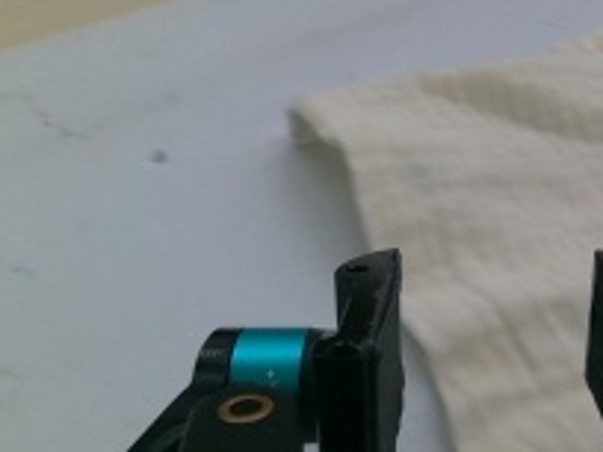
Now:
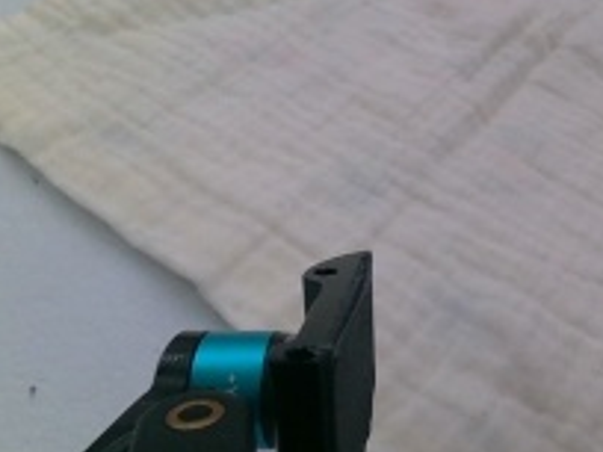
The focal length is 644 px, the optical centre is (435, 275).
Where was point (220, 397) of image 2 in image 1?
on the gripper
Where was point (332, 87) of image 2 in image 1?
out of view
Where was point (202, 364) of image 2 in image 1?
on the gripper
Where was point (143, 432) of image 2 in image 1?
on the gripper
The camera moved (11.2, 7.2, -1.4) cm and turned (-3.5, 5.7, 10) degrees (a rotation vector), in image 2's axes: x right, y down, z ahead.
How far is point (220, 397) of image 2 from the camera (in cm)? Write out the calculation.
Match in image 1: it moves with the camera, so can't triangulate
Depth ≈ 7.0 cm
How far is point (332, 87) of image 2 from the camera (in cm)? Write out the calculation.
Match in image 1: out of view, so can't triangulate
Depth ≈ 20.8 cm
